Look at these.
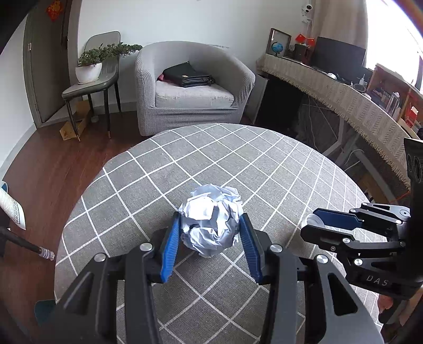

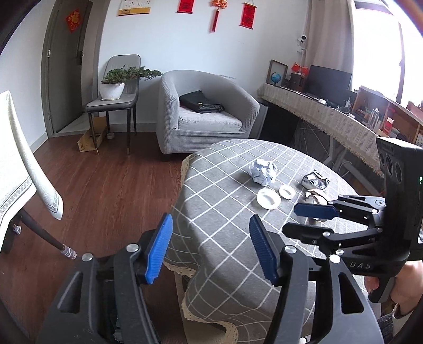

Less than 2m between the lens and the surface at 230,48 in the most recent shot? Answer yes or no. Yes.
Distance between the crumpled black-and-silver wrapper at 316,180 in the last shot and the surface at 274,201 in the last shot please 0.138m.
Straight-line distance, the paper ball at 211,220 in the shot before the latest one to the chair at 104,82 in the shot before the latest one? 1.144m.
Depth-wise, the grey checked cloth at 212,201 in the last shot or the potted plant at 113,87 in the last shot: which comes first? The grey checked cloth.
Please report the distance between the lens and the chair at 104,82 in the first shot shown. 0.764m.
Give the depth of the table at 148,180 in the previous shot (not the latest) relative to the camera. 0.172m.
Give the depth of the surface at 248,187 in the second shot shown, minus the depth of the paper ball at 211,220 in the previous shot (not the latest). 0.169m.
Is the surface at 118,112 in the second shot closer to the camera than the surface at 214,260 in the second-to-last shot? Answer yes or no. No.
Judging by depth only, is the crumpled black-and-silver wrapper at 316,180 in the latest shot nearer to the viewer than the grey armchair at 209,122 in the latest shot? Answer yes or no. Yes.
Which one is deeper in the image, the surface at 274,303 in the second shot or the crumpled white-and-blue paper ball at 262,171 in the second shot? The crumpled white-and-blue paper ball at 262,171 in the second shot.
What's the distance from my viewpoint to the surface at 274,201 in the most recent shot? 0.249m.
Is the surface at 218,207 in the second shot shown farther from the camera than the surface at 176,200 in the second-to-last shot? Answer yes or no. Yes.
